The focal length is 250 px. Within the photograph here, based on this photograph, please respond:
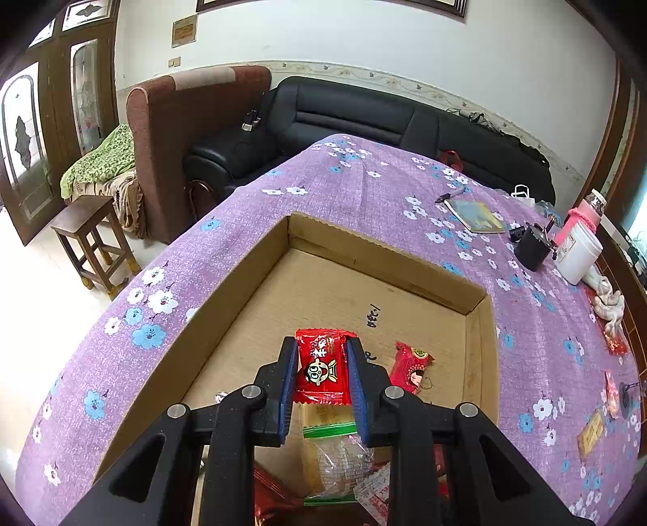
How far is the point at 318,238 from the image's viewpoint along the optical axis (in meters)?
0.227

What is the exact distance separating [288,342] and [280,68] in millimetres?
1853

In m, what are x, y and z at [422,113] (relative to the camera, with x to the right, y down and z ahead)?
(0.558, -0.898, 1.042)

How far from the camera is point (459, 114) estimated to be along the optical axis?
1085 millimetres

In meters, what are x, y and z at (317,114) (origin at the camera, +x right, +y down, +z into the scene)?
(-0.013, -0.934, 1.188)

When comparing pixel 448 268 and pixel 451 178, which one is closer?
pixel 448 268

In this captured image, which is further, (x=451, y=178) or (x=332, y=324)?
(x=451, y=178)

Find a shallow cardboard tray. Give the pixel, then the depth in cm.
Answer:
(227, 291), 16.5 cm

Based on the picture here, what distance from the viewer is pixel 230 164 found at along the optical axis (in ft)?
3.241

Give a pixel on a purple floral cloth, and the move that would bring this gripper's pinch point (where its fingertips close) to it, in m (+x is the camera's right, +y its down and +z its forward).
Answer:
(307, 190), offset (-0.015, -0.153, 0.188)

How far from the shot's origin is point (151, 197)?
99.9cm

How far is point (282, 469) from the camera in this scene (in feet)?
0.379

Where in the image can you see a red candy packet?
(322, 370)

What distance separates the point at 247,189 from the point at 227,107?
1192mm

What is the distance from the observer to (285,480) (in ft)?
0.364

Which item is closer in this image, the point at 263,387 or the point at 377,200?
the point at 263,387

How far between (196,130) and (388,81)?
114.3 cm

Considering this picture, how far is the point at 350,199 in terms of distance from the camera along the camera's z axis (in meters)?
0.327

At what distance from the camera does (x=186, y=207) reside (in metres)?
1.167

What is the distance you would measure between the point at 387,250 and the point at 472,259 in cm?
15.5
